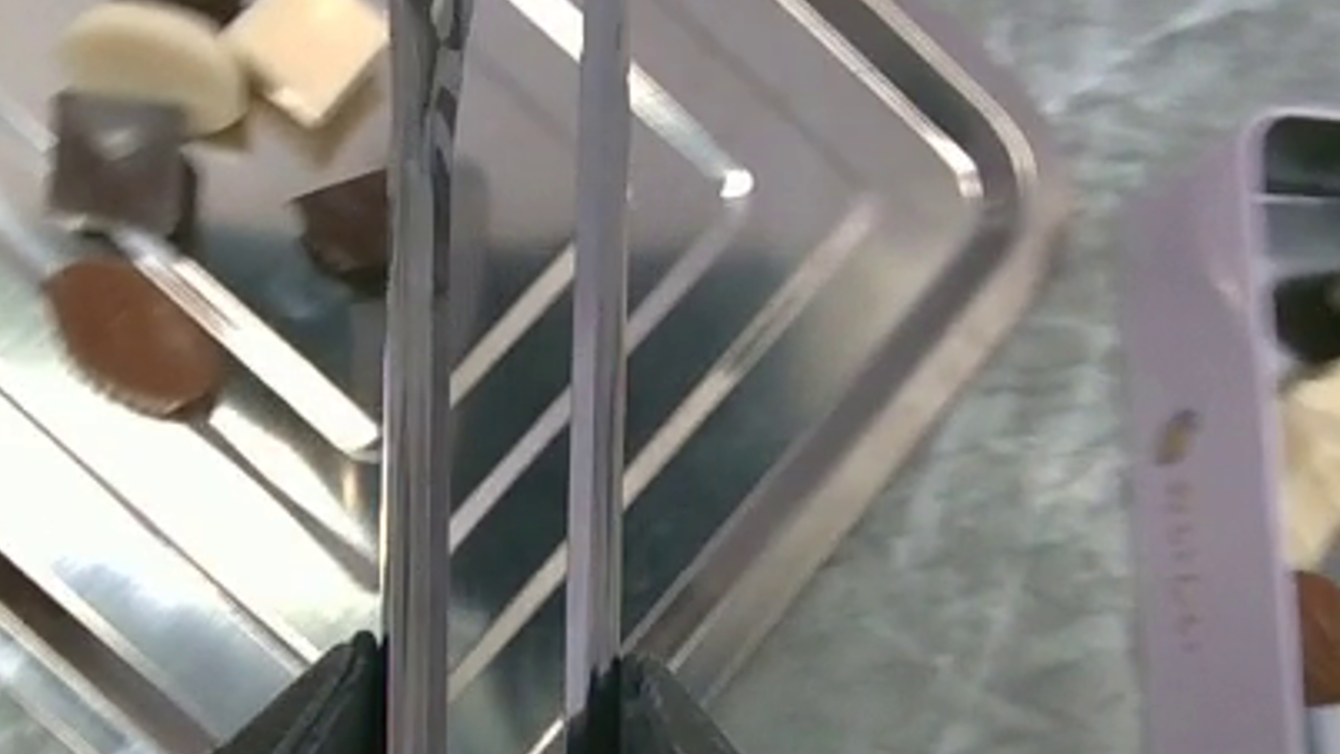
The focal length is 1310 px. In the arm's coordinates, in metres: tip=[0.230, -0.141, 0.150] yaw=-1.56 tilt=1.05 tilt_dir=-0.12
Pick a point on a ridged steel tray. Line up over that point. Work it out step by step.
Ridged steel tray: pixel (825, 85)
Going straight down, the gripper lands at: (395, 700)
Error right in the picture ≈ 0.100 m
Error up in the picture ≈ 0.151 m
Picture right, in the arm's axes = (cos(yaw), sin(yaw)) = (cos(-1.56), sin(-1.56)) = (0.011, -1.000)
Picture up, in the arm's axes = (-sin(yaw), cos(yaw)) = (1.000, 0.011)
Move = error right * picture right + error up * picture up = 0.100 * (0.011, -1.000) + 0.151 * (1.000, 0.011) = (0.152, -0.098) m
New position = tip + move = (0.230, -0.141) + (0.152, -0.098) = (0.382, -0.239) m
Length of the move = sqrt(0.152^2 + (-0.098)^2) = 0.181 m
Lined up before moving (within 0.02 m)? 0.181 >= 0.02, so no
